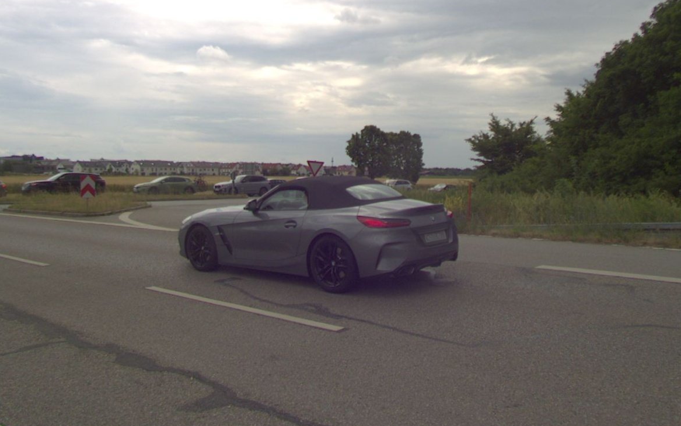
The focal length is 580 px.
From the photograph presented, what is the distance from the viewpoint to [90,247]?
1170 cm

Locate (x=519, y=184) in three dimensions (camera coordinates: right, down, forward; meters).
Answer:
(10.64, -1.70, 34.96)

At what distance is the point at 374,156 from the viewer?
72.9m

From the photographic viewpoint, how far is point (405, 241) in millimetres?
6177

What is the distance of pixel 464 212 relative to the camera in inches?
229

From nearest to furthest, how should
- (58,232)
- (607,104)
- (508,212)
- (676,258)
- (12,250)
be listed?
(508,212)
(676,258)
(12,250)
(58,232)
(607,104)

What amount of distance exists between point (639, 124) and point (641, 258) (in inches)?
644

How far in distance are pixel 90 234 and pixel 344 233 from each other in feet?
31.1

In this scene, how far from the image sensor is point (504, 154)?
43562 mm

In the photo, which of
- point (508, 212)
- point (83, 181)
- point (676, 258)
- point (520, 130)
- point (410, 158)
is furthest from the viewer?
point (410, 158)

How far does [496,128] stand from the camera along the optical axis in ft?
147

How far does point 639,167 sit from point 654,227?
34.0 feet

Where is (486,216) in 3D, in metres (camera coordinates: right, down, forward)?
(1.45, 0.02, 5.86)

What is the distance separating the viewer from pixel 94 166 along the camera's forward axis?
19683 millimetres

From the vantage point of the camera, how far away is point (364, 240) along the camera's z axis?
6.40 metres

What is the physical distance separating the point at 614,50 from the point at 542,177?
6014mm

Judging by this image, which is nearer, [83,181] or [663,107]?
[83,181]

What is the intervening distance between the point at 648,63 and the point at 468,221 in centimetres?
2085

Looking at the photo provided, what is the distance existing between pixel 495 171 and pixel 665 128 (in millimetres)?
22482

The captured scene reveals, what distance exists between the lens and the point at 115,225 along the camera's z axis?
16.3m

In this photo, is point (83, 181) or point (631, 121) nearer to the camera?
point (83, 181)

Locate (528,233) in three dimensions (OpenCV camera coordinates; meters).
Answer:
(1.99, 0.20, 6.25)

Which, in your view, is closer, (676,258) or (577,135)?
(676,258)
